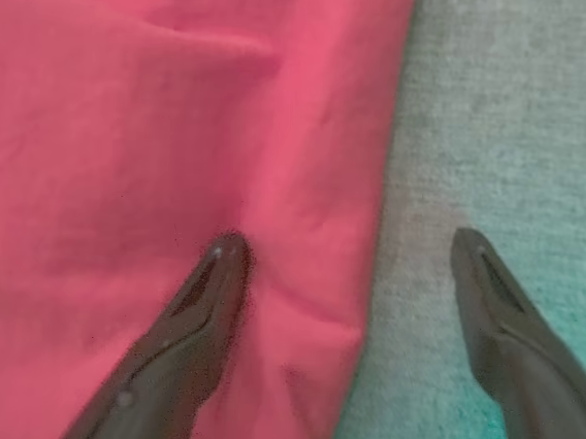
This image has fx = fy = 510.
point (x=573, y=173) camera depth:
9 centimeters
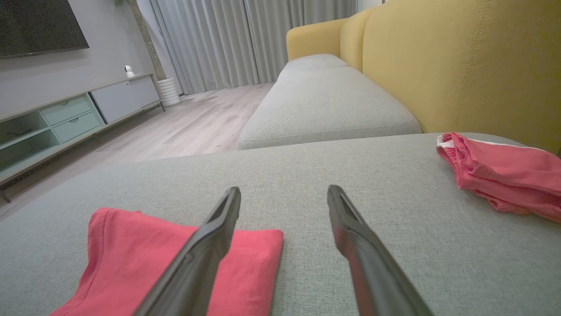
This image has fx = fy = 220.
point (x=510, y=277) camera depth:
18 centimeters
